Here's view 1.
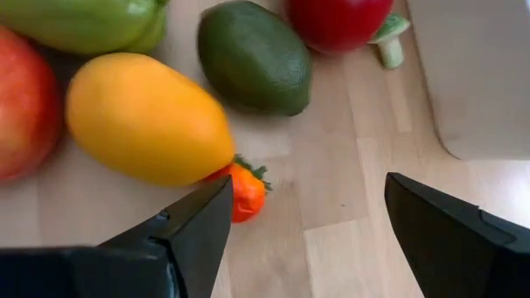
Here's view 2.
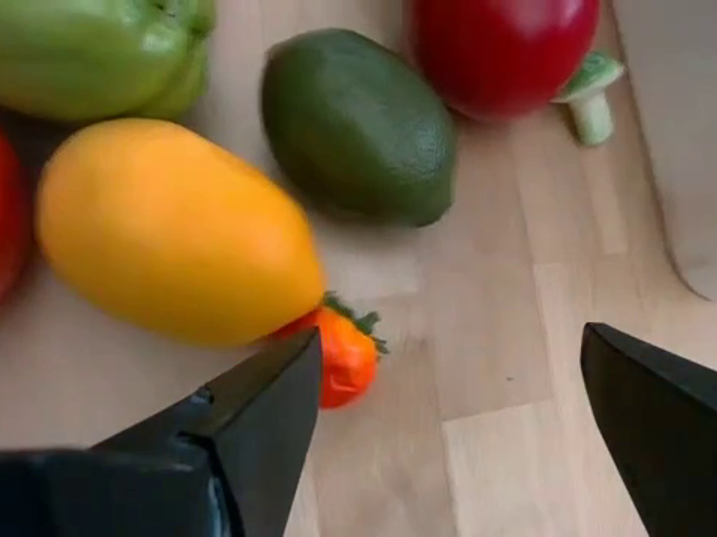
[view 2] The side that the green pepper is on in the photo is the left.
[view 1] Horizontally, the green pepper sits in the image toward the left.
